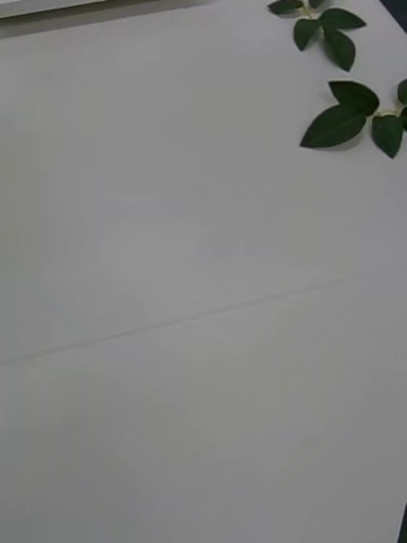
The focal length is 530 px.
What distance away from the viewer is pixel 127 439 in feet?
1.351

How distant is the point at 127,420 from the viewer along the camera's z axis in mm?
419

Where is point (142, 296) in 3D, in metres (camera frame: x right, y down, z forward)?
(-0.056, 0.023, 0.477)

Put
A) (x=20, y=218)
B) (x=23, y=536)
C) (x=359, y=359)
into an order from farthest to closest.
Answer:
1. (x=20, y=218)
2. (x=359, y=359)
3. (x=23, y=536)

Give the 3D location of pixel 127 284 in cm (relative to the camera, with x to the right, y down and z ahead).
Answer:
(-7.1, 1.2, 48.4)

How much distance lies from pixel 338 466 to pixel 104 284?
24.7cm

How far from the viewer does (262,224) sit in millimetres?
517

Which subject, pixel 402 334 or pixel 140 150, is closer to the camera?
pixel 402 334

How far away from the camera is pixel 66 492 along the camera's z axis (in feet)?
1.285

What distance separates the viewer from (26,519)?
0.382 metres

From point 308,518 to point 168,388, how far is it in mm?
139

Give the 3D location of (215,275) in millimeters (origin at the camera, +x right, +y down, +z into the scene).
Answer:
(10, 4, 488)

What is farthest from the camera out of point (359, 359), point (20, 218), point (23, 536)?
point (20, 218)

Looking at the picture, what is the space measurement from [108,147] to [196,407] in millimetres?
306

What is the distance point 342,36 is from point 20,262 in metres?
0.470

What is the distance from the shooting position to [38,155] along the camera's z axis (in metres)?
0.572

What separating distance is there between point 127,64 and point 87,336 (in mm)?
372

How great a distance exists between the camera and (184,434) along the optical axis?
1.358ft

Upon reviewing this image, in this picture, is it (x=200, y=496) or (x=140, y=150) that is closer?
(x=200, y=496)

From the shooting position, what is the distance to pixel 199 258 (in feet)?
1.633

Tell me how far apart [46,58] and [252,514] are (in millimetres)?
583

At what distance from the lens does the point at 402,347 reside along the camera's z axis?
450 millimetres

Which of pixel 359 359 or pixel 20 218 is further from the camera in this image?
pixel 20 218
